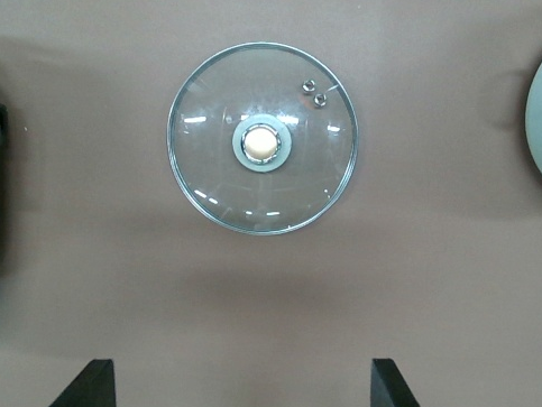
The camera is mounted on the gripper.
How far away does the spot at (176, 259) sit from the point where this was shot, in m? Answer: 0.583
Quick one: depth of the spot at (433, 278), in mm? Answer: 582
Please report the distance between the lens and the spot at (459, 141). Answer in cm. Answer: 54.8
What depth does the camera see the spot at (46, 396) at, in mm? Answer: 624
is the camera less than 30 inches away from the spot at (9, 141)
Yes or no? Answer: Yes
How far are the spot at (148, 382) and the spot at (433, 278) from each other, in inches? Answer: 16.7
